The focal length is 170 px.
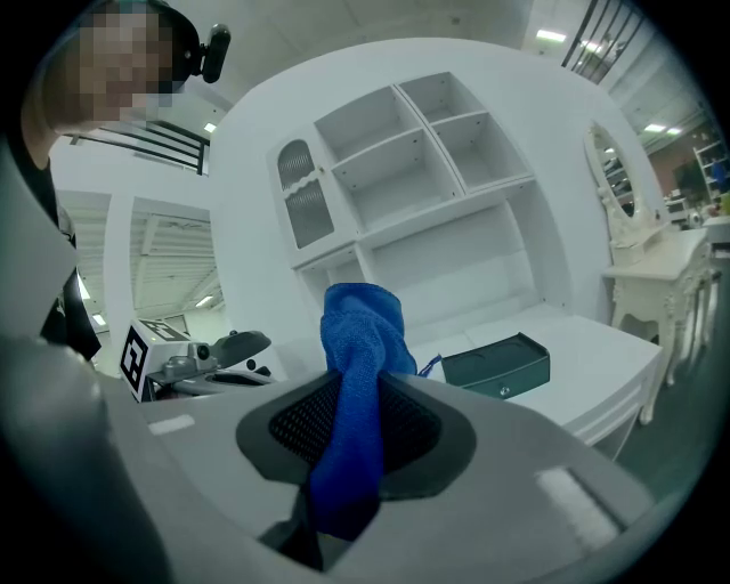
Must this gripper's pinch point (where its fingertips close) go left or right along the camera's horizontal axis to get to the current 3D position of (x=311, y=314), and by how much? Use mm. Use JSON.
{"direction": "left", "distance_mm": 202}

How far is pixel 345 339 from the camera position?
0.105 metres

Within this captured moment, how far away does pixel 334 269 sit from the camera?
0.899m

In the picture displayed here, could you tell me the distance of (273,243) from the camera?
1.084 m

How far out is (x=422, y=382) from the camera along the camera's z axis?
0.086 m

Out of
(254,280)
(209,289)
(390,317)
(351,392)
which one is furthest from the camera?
(209,289)

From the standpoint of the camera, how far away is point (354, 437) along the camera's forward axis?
83 millimetres

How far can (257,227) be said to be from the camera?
44.07 inches

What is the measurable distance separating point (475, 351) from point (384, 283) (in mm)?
521

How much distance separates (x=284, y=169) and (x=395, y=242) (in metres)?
0.627

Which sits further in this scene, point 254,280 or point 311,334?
point 254,280

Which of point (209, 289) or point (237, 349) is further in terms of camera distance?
point (209, 289)

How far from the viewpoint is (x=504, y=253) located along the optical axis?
65.9cm

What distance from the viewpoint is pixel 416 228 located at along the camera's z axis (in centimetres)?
69.0

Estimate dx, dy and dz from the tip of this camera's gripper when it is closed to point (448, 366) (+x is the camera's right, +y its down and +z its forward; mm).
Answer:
(232, 154, 296)

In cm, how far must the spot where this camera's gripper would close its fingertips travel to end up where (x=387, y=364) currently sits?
2.4

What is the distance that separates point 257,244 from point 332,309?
1.300m

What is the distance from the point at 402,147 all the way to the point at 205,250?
3.155 m

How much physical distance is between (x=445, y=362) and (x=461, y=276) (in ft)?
1.516

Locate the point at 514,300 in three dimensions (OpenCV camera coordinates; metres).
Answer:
(0.693, 0.058, 0.637)

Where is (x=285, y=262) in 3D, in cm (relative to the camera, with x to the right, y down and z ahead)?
(-50.3, -16.3, 106.2)

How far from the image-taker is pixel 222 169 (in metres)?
1.225

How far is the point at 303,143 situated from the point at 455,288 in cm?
96.3

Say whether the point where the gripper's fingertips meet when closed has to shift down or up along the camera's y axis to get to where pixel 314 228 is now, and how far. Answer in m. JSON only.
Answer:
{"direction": "up", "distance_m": 0.282}

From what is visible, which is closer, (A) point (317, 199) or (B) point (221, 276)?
(A) point (317, 199)

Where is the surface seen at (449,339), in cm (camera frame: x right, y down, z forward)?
(38.7, 22.9, 70.4)

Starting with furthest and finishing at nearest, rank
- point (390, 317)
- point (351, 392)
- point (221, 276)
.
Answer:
point (221, 276)
point (390, 317)
point (351, 392)
